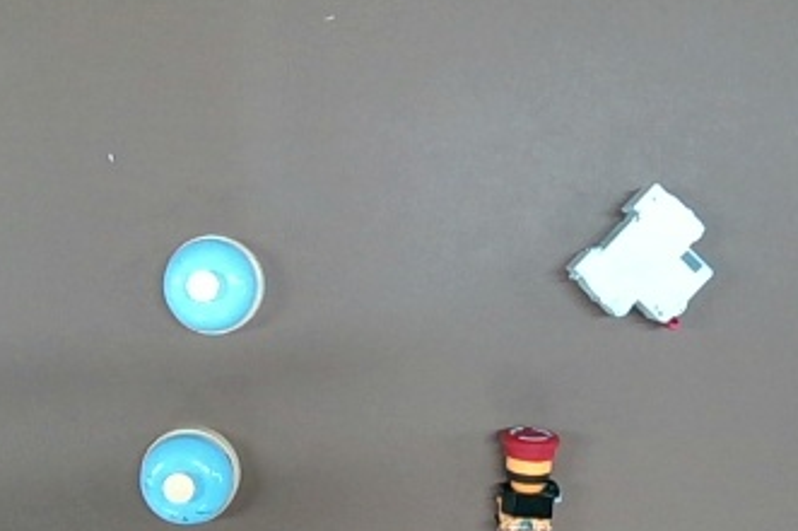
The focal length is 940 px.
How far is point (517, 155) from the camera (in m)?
0.604
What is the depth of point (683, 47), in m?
0.596
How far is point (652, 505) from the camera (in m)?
0.627
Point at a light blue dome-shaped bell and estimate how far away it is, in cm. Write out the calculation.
Position in the image: (213, 281)
Opposite edges: (214, 235), (214, 334)
Apparent span = 334 - 235 = 99 px
True span ≈ 6.1 cm
Depth = focal length * true span / apparent span = 940 * 6.1 / 99 = 57.9 cm
